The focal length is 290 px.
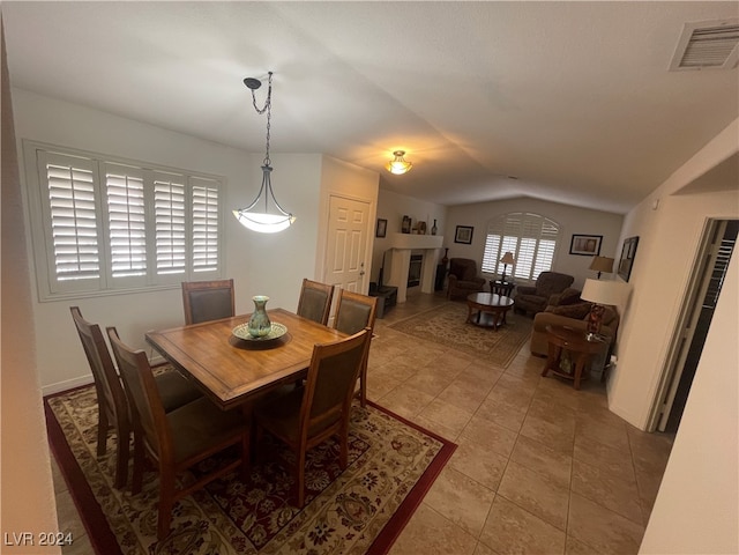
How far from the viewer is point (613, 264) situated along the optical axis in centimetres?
539

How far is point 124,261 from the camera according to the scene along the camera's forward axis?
8.87 feet

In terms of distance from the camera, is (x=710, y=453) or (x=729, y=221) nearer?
(x=710, y=453)

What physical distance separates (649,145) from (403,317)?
3.91 meters

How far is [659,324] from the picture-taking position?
255 centimetres

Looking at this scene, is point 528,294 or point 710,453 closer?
point 710,453

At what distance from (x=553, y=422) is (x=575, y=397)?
0.70 meters

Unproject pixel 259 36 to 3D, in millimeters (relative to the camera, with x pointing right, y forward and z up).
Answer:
(-563, 1501, 1229)

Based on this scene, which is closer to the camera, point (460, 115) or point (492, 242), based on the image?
point (460, 115)

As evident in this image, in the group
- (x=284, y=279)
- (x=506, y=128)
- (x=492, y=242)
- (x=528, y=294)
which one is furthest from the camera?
(x=492, y=242)

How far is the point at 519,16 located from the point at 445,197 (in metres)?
5.70

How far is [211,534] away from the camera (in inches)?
58.4

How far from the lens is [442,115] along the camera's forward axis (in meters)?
2.25

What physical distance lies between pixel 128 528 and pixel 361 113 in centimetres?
298

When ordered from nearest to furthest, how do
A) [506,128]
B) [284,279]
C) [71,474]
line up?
1. [71,474]
2. [506,128]
3. [284,279]

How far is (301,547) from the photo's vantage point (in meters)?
1.46

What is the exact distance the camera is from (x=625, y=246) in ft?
14.7

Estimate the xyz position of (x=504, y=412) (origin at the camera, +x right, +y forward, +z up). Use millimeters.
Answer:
(1240, 2709, -1240)

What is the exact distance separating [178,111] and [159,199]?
881 mm

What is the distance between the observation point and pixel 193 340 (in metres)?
2.03

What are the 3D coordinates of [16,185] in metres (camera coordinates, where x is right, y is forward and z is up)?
(-0.54, 0.45, 0.14)

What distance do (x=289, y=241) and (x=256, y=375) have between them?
235cm

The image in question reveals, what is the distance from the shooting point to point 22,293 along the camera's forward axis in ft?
1.46
